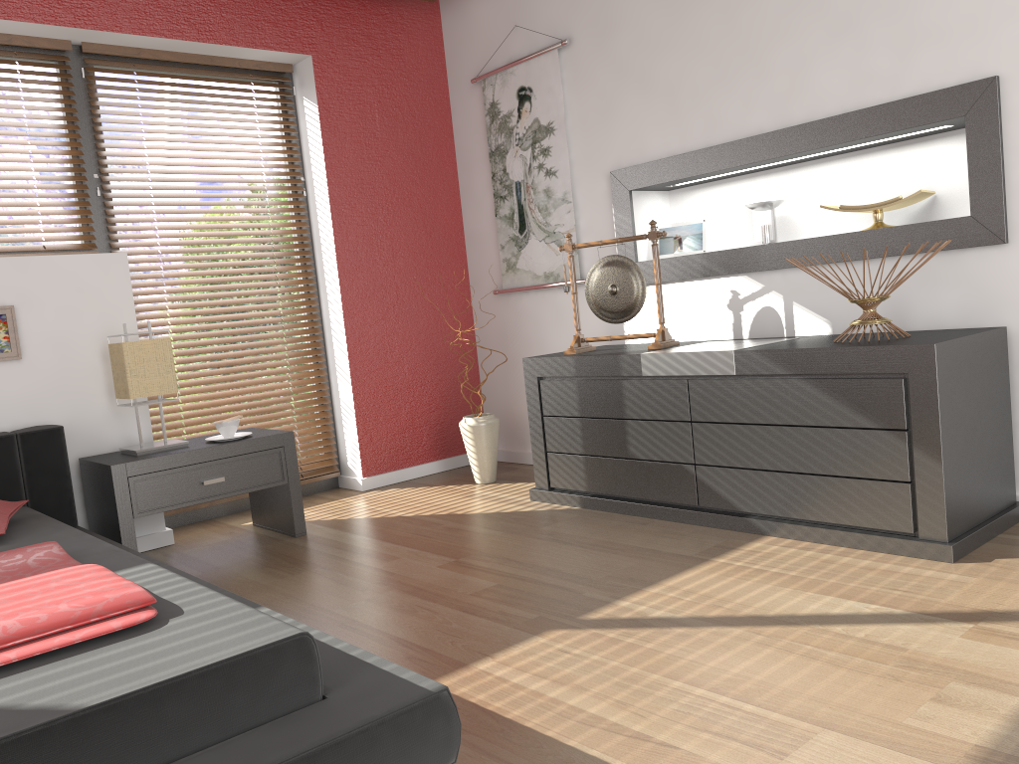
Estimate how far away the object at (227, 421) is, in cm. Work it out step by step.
Edges: (215, 424), (241, 416)
Actual size ≈ 10.9 cm
Size in the image = sqrt((241 - 215)^2 + (424 - 416)^2) = 27 px
Focal length ≈ 880 px
Depth = focal length * actual size / size in the image = 880 * 10.9 / 27 = 355.3 cm
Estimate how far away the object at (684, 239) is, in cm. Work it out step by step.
Edges: (659, 242), (703, 236)
Actual size ≈ 19.4 cm
Size in the image = sqrt((703 - 659)^2 + (242 - 236)^2) = 44 px
Depth = focal length * actual size / size in the image = 880 * 19.4 / 44 = 388.0 cm
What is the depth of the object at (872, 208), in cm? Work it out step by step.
Edges: (821, 208), (933, 191)
Actual size ≈ 40.6 cm
Size in the image = sqrt((933 - 821)^2 + (208 - 191)^2) = 113 px
Depth = focal length * actual size / size in the image = 880 * 40.6 / 113 = 316.2 cm
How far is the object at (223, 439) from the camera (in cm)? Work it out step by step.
Edges: (205, 441), (252, 433)
Actual size ≈ 18.7 cm
Size in the image = sqrt((252 - 205)^2 + (441 - 433)^2) = 48 px
Depth = focal length * actual size / size in the image = 880 * 18.7 / 48 = 342.8 cm
